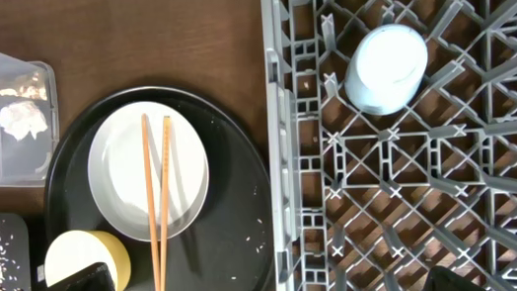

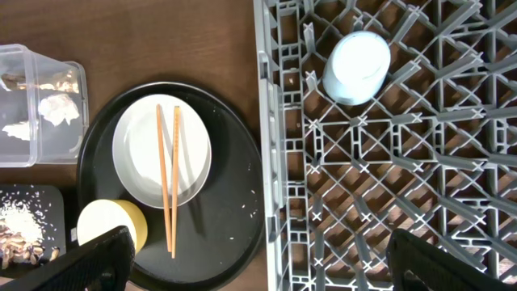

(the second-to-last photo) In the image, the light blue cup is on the right.
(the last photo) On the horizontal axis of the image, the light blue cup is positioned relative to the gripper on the right.
